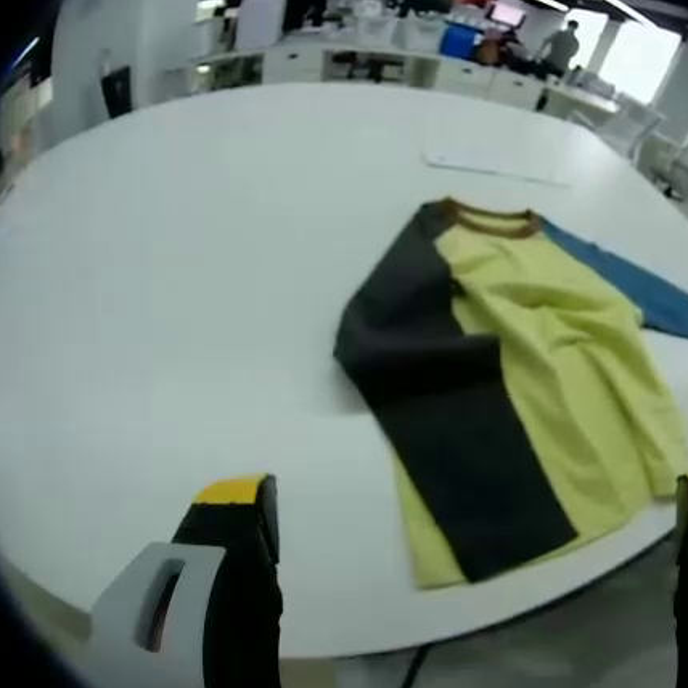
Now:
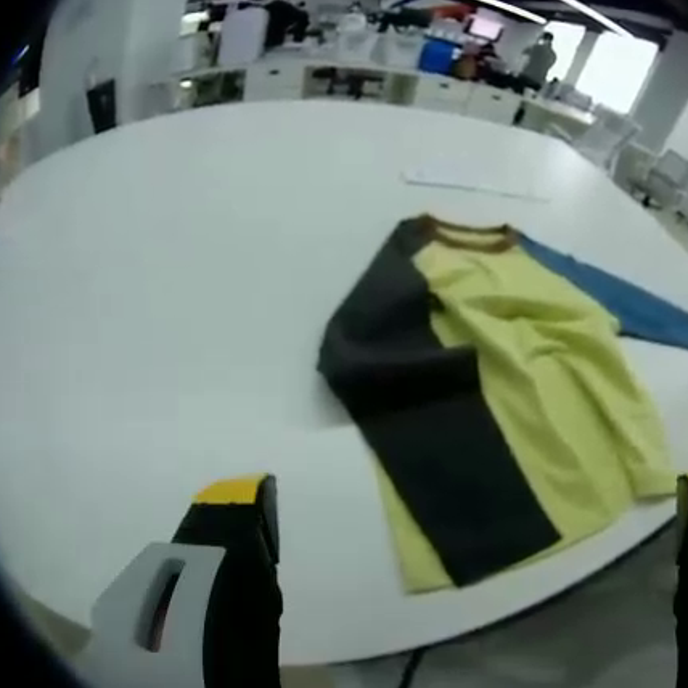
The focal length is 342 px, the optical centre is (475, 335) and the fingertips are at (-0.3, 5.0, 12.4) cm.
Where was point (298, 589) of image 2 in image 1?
[299, 585]
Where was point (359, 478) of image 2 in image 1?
[372, 468]
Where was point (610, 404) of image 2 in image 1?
[631, 397]
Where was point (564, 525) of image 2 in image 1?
[581, 522]
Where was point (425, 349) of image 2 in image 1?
[445, 336]
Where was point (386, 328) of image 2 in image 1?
[405, 314]
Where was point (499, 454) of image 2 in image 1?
[518, 446]
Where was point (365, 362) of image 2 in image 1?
[383, 349]
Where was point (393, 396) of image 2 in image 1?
[410, 384]
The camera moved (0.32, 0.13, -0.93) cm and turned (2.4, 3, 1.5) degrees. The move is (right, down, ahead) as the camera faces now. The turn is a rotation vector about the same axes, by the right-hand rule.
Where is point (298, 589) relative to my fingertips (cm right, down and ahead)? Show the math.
In image 1: (299, 585)
Lens distortion: too large to triangulate
Estimated depth ≈ 14.2 cm
Right of the camera ≈ -10.7 cm
Down from the camera ≈ 15.3 cm
From the fingertips = (right, down, depth) - fingertips = (-10.7, 15.3, 14.2) - (-0.3, 5.0, 12.4) = (-10.4, 10.3, 1.8) cm
Would the fingertips close on that exact spot? no
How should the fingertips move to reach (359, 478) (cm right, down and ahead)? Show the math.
In image 1: (372, 468)
Lens distortion: too large to triangulate
Estimated depth ≈ 20.7 cm
Right of the camera ≈ -7.9 cm
Down from the camera ≈ 9.7 cm
From the fingertips = (right, down, depth) - fingertips = (-7.9, 9.7, 20.7) - (-0.3, 5.0, 12.4) = (-7.6, 4.7, 8.3) cm
Would the fingertips close on that exact spot? no
